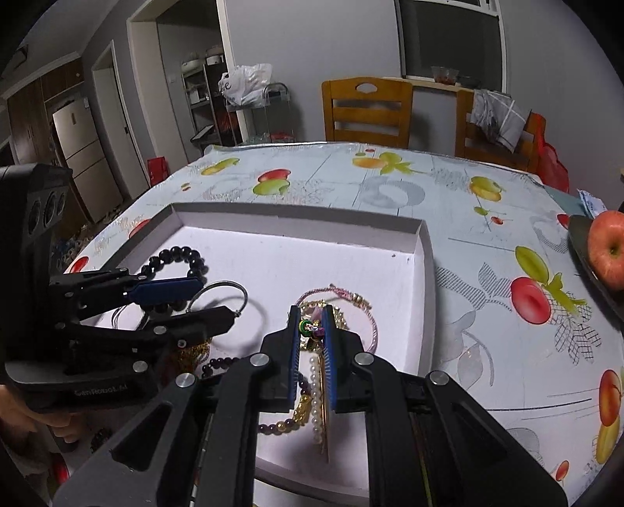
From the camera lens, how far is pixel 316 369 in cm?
13.4

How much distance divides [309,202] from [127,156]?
3.39 m

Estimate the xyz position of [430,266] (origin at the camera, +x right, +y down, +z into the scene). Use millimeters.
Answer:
(80, 7, 144)

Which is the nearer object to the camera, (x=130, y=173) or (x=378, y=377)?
(x=378, y=377)

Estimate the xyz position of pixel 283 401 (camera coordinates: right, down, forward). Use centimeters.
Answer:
(-0.8, 4.7, 6.6)

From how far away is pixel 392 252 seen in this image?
0.20m

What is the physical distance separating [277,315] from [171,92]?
2576 mm

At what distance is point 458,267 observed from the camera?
185 millimetres

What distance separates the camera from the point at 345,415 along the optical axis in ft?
0.37

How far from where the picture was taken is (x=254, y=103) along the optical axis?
3.052ft

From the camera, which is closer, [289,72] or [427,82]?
[427,82]

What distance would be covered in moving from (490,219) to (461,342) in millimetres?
181

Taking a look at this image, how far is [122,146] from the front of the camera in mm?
2175

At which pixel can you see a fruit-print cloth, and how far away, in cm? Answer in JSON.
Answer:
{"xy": [488, 250], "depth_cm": 19.5}

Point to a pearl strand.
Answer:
(315, 394)

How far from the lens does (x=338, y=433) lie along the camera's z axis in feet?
0.34

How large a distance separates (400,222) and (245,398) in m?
0.17

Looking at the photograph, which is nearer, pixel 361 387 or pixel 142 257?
pixel 361 387

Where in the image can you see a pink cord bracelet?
(353, 298)

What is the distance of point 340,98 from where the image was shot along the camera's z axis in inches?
35.81
